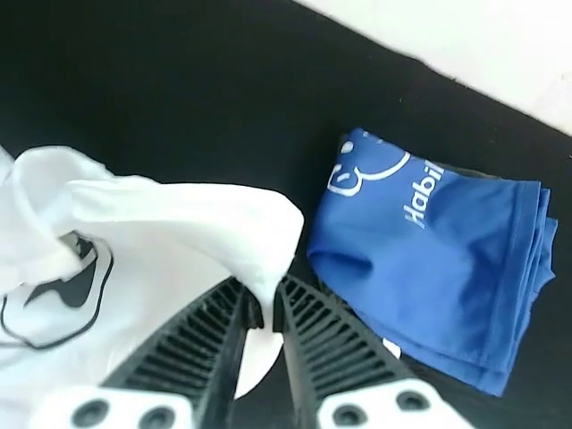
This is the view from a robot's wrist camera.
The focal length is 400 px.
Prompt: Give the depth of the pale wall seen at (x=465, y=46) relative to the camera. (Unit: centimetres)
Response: 39.8 cm

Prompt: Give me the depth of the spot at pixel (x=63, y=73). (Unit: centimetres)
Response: 32.2 cm

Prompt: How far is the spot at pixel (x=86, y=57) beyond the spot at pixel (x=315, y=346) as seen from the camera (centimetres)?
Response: 23.2 cm

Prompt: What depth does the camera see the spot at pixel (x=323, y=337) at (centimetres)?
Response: 9.9 cm

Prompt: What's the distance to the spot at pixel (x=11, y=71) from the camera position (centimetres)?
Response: 31.4 cm

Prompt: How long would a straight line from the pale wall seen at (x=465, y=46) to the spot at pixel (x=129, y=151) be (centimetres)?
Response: 32.9 cm

